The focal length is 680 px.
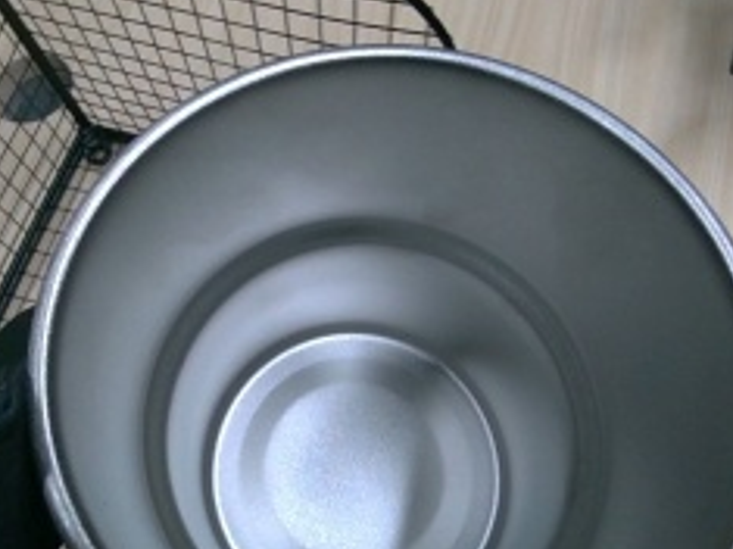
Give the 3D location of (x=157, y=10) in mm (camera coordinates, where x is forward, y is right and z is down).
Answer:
(411, -130, -163)

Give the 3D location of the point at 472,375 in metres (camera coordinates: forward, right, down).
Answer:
(0.107, 0.016, 0.016)

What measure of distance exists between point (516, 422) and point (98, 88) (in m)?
0.366

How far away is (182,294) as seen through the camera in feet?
0.286

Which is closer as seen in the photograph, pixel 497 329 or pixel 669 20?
pixel 497 329

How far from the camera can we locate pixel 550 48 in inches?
15.51

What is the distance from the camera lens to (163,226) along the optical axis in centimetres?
7.8

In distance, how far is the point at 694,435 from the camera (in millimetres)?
72

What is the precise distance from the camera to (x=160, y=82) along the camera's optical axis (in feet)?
1.273

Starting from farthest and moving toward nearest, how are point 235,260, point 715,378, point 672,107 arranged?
point 672,107, point 235,260, point 715,378

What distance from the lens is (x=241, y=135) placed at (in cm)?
7.8

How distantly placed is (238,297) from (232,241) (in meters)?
0.011

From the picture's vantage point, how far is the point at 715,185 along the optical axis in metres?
0.361

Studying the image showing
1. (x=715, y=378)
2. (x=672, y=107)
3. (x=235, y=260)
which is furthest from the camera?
(x=672, y=107)

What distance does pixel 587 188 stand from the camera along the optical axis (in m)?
0.080

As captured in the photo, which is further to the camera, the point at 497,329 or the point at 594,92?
the point at 594,92

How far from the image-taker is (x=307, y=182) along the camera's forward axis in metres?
0.089

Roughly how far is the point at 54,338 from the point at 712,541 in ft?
0.210

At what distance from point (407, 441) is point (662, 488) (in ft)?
0.135

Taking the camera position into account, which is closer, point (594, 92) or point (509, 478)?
point (509, 478)

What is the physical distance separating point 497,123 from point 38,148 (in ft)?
1.156

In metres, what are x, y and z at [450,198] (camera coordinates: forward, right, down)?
(0.092, 0.011, -0.010)

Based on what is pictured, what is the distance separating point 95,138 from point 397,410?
31.5cm
